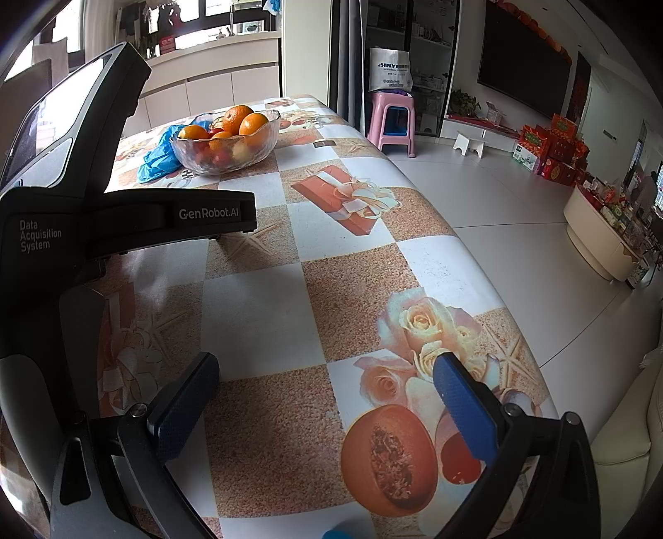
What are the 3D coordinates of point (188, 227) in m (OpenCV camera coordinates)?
(-0.050, -0.020, 0.083)

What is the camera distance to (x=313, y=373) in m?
0.112

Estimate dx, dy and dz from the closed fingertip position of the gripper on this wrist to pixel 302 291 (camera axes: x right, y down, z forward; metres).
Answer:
(-0.014, -0.032, 0.012)

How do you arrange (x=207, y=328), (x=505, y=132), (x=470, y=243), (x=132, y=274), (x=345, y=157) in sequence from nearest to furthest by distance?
(x=207, y=328) → (x=132, y=274) → (x=345, y=157) → (x=470, y=243) → (x=505, y=132)

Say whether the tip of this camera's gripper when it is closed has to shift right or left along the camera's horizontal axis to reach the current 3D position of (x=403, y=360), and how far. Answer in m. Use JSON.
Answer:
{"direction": "right", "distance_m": 0.036}

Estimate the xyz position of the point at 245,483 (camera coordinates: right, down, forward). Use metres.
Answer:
(-0.033, 0.083, 0.077)

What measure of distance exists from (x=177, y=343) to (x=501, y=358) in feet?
0.574

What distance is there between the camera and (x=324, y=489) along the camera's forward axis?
0.078 metres

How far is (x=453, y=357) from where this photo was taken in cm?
9.7

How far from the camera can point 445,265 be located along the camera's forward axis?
0.149 m

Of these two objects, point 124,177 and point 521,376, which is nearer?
point 521,376

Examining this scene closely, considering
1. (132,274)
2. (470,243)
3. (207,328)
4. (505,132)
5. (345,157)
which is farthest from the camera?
(505,132)

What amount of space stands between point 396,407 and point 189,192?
12.2 centimetres

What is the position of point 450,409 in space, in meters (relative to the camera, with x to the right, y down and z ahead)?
(0.051, 0.051, 0.086)

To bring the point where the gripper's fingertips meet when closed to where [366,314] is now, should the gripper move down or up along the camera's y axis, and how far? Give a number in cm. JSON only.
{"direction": "up", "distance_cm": 2.0}

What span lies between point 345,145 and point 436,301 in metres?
0.220

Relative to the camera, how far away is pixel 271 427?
0.095m

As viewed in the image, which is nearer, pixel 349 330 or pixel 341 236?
pixel 349 330

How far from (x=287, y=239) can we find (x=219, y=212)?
0.075 meters

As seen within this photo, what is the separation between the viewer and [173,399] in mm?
69

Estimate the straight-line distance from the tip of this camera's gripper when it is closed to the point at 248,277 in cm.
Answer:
6.4

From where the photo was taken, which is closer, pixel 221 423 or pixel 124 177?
pixel 221 423

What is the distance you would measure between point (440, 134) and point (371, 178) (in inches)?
88.02

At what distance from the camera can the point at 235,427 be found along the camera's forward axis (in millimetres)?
94

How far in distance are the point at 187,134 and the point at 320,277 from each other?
0.732ft

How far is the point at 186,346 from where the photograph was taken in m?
0.117

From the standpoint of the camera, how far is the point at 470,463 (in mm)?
79
